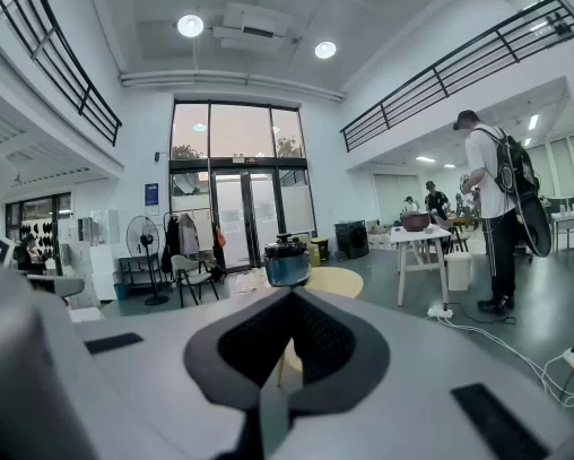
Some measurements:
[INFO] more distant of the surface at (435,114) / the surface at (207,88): The surface at (207,88)
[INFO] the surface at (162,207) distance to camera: 3.09m
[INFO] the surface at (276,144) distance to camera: 4.27m
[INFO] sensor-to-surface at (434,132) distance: 2.34m
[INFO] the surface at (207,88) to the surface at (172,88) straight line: 0.91m
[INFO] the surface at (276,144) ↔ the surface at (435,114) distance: 3.84m
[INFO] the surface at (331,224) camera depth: 4.58m
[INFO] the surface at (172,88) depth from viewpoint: 2.89m
